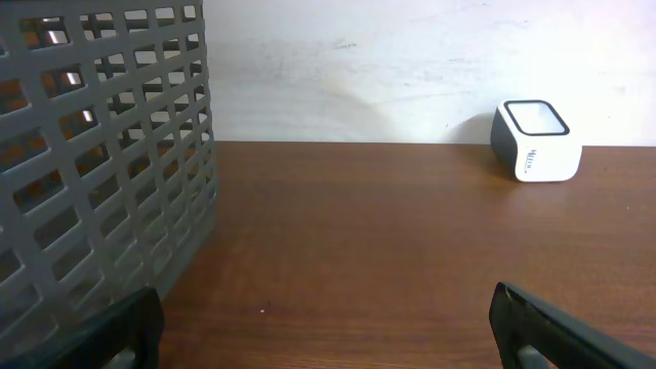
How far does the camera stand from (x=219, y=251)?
368 mm

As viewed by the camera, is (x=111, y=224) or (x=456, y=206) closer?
(x=111, y=224)

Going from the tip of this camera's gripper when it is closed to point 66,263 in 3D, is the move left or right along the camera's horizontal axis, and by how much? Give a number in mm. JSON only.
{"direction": "left", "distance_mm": 145}

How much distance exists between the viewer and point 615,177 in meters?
0.49

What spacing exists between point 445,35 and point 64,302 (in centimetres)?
56.4

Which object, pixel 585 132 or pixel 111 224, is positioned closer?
pixel 111 224

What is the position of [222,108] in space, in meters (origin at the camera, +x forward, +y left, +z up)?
(0.625, 0.200, 0.146)

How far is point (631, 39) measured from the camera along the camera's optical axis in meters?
0.50

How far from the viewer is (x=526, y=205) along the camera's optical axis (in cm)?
43.2

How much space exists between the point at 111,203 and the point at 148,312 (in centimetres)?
14.4

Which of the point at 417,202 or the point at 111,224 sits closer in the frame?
the point at 111,224

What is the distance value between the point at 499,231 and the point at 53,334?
1.333 feet

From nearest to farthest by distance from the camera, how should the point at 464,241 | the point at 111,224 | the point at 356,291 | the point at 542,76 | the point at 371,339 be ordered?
the point at 111,224, the point at 371,339, the point at 356,291, the point at 464,241, the point at 542,76

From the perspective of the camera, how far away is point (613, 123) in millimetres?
565

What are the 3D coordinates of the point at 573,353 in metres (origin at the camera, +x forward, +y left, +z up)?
(0.062, -0.046, -0.031)

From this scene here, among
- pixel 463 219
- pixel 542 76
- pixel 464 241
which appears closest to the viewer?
pixel 464 241

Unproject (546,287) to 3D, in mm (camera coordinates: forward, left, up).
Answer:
(312, -206, -97)

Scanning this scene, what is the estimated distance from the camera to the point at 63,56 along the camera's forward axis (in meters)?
0.16

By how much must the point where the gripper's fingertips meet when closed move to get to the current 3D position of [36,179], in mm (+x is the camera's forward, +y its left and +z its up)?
(61, 138, 36)

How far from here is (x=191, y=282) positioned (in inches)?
12.95

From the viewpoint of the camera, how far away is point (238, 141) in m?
0.65

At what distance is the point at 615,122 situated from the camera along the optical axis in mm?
564

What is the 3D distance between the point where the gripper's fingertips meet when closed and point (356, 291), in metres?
0.23

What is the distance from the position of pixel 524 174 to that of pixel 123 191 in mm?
489

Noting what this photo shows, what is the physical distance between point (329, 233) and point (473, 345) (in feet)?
0.61

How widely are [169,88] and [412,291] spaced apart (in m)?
0.28

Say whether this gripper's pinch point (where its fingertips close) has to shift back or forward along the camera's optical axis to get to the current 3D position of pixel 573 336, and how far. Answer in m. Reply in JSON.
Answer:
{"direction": "back", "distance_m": 0.030}
